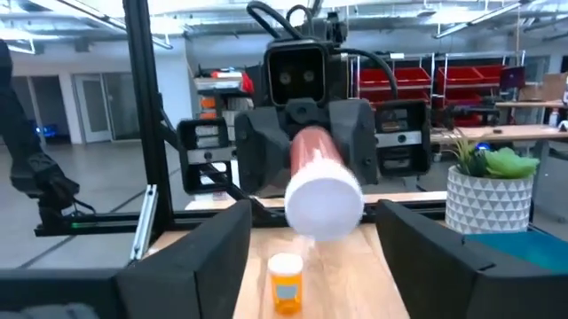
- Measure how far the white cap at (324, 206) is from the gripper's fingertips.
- 0.017 m.
